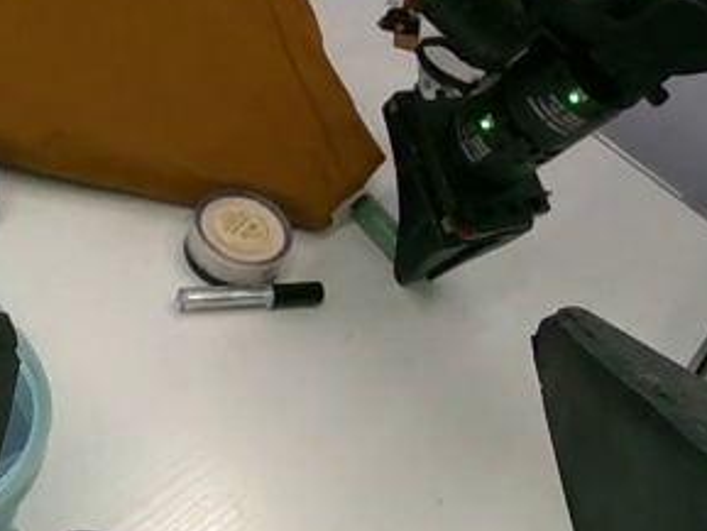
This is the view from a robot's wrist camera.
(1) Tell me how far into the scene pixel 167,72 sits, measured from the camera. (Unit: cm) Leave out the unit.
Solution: 62.1
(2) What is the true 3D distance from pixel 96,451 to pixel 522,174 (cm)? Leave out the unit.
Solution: 27.3
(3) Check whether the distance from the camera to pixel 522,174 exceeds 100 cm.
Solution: no
